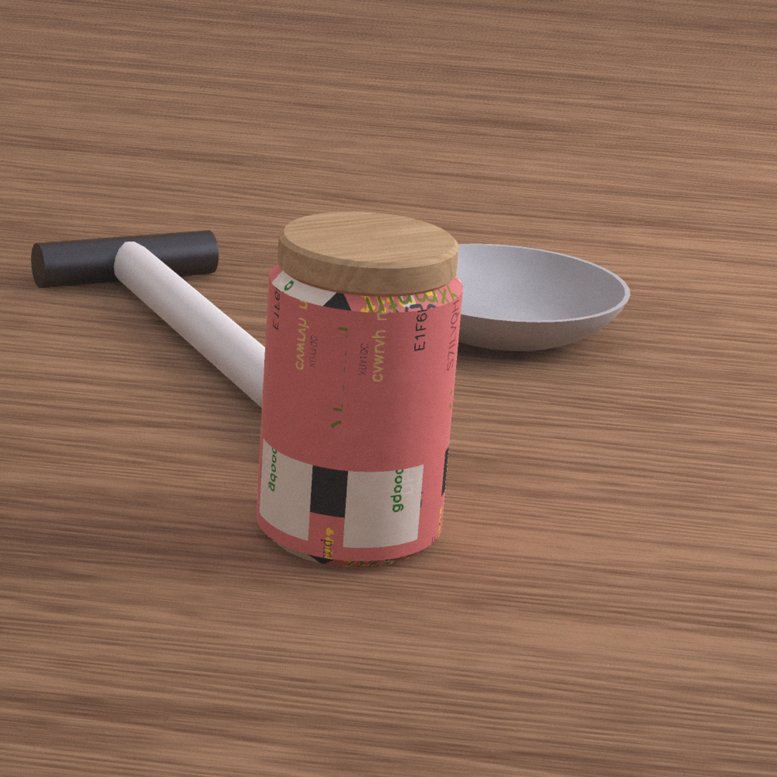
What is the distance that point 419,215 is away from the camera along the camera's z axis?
139.3cm

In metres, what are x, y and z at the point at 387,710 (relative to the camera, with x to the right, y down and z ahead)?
(0.000, 0.122, 0.761)

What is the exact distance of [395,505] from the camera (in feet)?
2.822

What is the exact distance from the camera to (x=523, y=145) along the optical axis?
1.601 meters

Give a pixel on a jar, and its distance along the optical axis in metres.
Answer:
[358, 387], 0.836 metres

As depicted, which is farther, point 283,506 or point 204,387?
point 204,387

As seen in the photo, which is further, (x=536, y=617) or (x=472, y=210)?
(x=472, y=210)

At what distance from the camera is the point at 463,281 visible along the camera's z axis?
3.995ft

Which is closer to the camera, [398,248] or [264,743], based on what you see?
[264,743]

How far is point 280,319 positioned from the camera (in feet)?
2.772

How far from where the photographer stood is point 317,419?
845 mm

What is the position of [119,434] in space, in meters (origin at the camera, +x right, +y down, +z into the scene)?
(-0.133, 0.023, 0.992)

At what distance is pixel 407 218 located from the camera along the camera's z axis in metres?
0.884

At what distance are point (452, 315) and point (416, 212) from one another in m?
0.559

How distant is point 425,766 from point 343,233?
0.800 ft

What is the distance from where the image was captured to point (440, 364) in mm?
851

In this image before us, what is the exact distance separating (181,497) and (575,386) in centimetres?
26.8

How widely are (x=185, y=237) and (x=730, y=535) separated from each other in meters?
0.435
